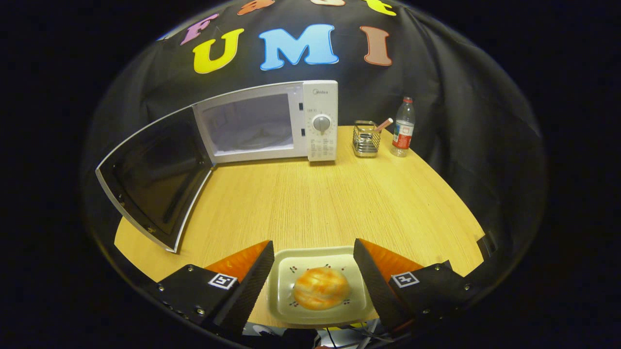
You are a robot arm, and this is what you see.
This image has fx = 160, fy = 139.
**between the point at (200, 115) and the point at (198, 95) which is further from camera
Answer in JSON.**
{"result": "point at (198, 95)"}

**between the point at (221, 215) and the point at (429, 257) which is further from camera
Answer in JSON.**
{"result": "point at (221, 215)"}

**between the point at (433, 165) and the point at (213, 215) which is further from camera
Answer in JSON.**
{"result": "point at (433, 165)"}

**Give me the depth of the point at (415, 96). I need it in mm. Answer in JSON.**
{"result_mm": 532}

